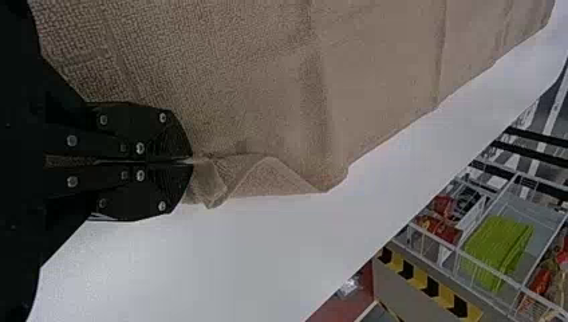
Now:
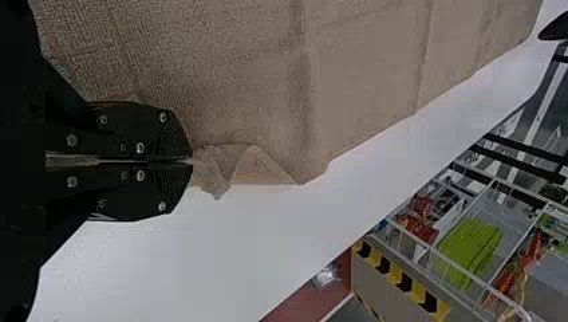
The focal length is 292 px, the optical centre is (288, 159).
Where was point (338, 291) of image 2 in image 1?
[361, 299]
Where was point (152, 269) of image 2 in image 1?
[170, 293]
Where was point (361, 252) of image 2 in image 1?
[381, 258]
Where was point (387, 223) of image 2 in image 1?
[408, 226]
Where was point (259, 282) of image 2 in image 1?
[284, 299]
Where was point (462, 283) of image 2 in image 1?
[494, 285]
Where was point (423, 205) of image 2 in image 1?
[444, 205]
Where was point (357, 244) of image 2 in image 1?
[377, 250]
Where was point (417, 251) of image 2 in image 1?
[441, 253]
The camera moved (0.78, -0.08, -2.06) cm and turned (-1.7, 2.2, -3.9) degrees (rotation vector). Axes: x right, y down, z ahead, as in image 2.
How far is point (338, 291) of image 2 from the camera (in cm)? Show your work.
In image 1: (361, 299)
Lens distortion: small
With the camera's turn undone = (361, 299) rotated by (1.7, -2.2, 3.9) degrees = (339, 292)
Parallax in x = 339 - 338 = 1 px, too small to triangulate
Depth ~ 277.6 cm
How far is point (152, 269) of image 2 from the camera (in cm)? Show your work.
In image 1: (170, 293)
Lens distortion: small
With the camera's turn undone = (170, 293) rotated by (1.7, -2.2, 3.9) degrees = (150, 276)
Parallax in y = 276 - 269 = 7 px, too small to triangulate
Depth ~ 27.9 cm
